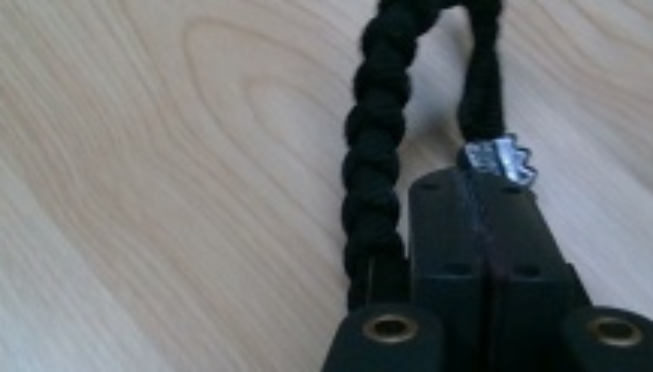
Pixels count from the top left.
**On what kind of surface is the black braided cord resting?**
A light wood-grain surface

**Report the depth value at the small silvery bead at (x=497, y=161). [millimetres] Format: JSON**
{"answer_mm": 101}

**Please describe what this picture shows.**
The picture shows a black braided cord with a silvery piece near one end, lying on a light wood-grain surface, with a dark gripper at the bottom of the view.

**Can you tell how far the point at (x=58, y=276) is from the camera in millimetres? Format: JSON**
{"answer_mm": 124}

